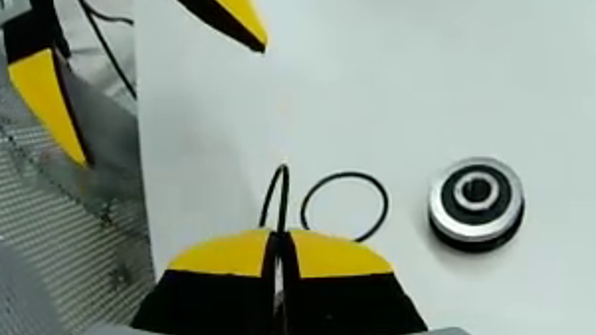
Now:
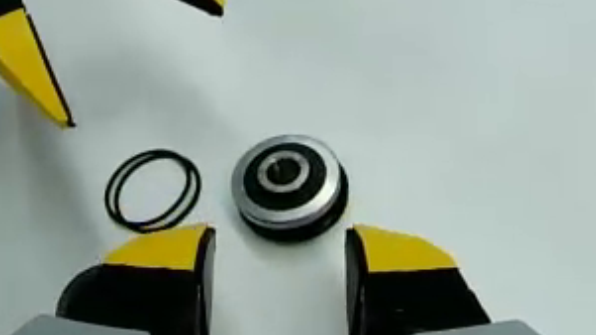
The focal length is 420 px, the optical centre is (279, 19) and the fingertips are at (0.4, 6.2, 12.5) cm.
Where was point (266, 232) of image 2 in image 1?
[456, 244]
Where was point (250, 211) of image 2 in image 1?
[442, 223]
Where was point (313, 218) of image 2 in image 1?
[498, 233]
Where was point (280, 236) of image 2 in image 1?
[467, 248]
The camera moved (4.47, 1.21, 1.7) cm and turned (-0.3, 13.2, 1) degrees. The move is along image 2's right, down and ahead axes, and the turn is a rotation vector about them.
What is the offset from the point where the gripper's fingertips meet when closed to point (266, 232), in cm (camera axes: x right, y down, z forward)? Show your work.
In image 1: (456, 244)
Lens distortion: too large to triangulate
Estimated depth ≈ 14.1 cm
Right of the camera ≈ -0.5 cm
Down from the camera ≈ 7.9 cm
Offset = (right, down, depth) - fingertips = (-0.5, 7.9, 14.1) - (0.4, 6.2, 12.5) = (-0.9, 1.7, 1.6) cm
If I closed now, would that point be between the fingertips? no
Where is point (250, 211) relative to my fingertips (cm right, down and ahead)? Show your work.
In image 1: (442, 223)
Lens distortion: too large to triangulate
Estimated depth ≈ 13.9 cm
Right of the camera ≈ -1.0 cm
Down from the camera ≈ 6.8 cm
Offset = (right, down, depth) - fingertips = (-1.0, 6.8, 13.9) - (0.4, 6.2, 12.5) = (-1.4, 0.6, 1.4) cm
If I closed now, would that point be between the fingertips? maybe
